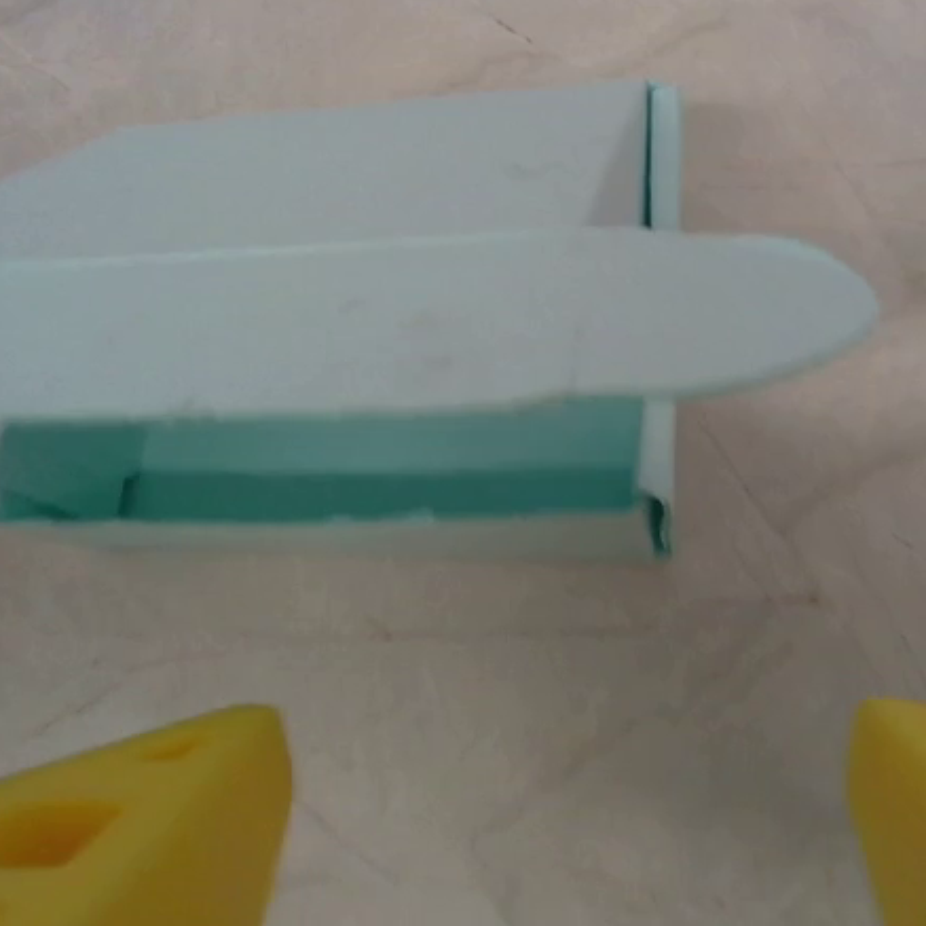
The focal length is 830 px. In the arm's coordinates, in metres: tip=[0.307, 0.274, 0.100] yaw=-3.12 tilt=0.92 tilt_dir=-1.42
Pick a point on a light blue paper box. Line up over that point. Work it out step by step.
Light blue paper box: pixel (569, 476)
Where the gripper would land: (641, 782)
Error right in the picture ≈ -0.014 m
Error up in the picture ≈ 0.067 m
Picture right, in the arm's axes = (cos(yaw), sin(yaw)) = (cos(-3.12), sin(-3.12)) = (-1.000, -0.022)
Picture up, in the arm's axes = (-sin(yaw), cos(yaw)) = (0.022, -1.000)
Move = error right × picture right + error up × picture up = -0.014 × (-1.000, -0.022) + 0.067 × (0.022, -1.000) = (0.015, -0.067) m
Goal = tip + move = (0.307, 0.274) + (0.015, -0.067) = (0.322, 0.207) m
Length of the move = √(0.015² + (-0.067)²) = 0.069 m
Lined up to begin with (within 0.02 m)? 0.069 ≥ 0.02, so no
